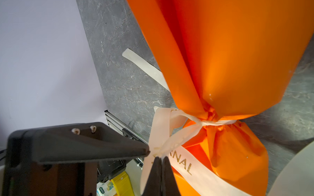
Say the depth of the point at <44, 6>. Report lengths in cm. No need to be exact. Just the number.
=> 46
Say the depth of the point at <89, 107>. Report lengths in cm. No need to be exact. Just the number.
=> 62
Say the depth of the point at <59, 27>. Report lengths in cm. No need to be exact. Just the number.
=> 49
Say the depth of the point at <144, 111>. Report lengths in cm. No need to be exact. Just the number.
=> 33
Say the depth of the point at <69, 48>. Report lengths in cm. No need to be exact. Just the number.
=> 52
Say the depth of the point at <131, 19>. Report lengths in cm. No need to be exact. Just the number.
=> 26
